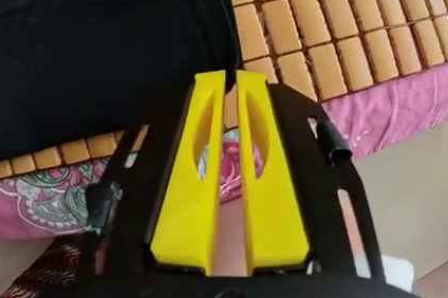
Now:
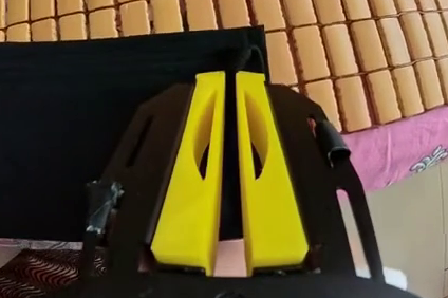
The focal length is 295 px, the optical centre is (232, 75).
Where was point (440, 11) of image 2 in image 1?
out of view
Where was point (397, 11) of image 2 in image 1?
out of view
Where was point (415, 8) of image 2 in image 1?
out of view
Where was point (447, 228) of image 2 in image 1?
out of view
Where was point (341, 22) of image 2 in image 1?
out of view
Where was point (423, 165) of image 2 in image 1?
out of view
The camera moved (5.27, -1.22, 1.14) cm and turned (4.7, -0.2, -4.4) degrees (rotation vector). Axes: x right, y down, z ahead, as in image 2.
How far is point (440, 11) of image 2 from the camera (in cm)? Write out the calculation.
Same point in image 1: out of view, so can't triangulate
Depth ≈ 22.6 cm
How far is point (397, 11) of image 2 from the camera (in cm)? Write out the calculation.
Same point in image 1: out of view, so can't triangulate
Depth ≈ 22.1 cm
